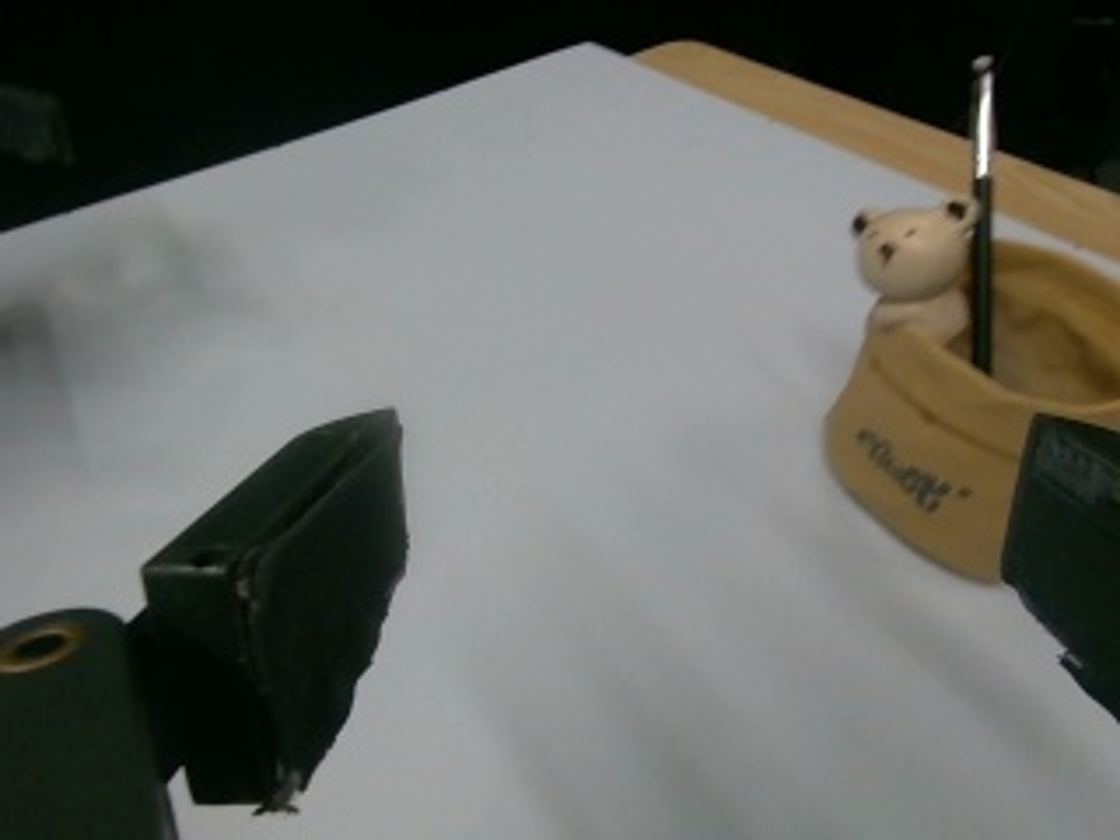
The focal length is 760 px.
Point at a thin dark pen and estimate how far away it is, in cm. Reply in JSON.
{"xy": [981, 110], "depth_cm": 23.0}
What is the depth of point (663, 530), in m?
0.258
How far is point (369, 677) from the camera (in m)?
0.227
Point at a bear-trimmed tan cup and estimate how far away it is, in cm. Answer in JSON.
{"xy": [925, 418], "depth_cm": 20.9}
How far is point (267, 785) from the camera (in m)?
0.067
